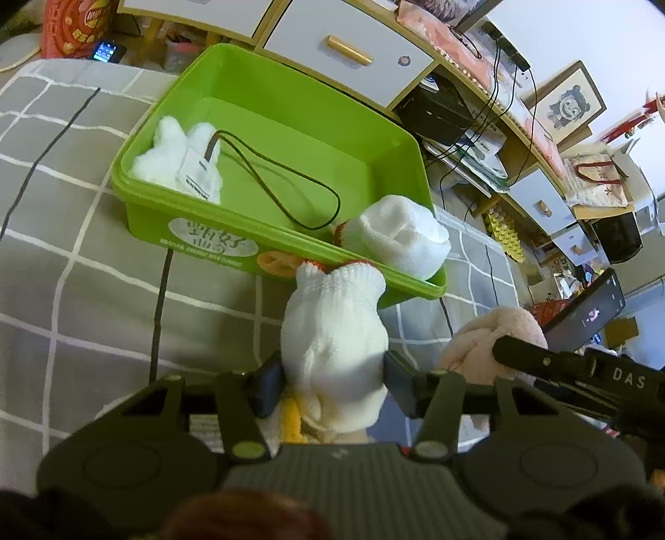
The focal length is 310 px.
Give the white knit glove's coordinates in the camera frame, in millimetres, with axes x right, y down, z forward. (-1, 20, 136)
